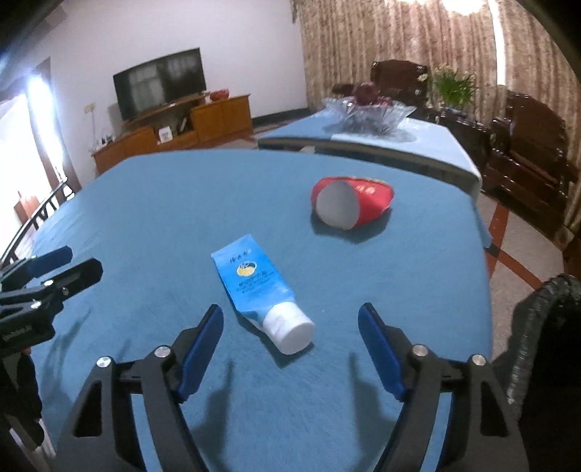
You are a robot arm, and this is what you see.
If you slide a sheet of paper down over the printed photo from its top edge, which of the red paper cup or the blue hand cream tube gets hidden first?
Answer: the red paper cup
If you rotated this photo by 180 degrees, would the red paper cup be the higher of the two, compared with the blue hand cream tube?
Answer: no
